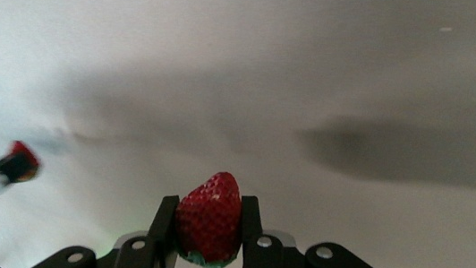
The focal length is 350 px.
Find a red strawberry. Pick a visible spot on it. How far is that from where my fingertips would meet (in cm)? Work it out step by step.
Where the fingertips would meet: pixel (210, 214), depth ≈ 16.4 cm
Red strawberry: pixel (208, 214), depth ≈ 13.4 cm
Forward = object depth − fingertip depth = 13.4 − 16.4 = -3.0 cm
Right of the fingertips ≈ 0.1 cm
Down from the fingertips ≈ -1.1 cm
Total distance = √(forward² + right² + down²) = √((-3.0)² + 0.1² + (-1.1)²) = 3.2 cm
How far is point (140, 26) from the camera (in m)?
0.204
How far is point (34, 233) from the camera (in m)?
0.599
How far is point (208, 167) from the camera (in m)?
0.239
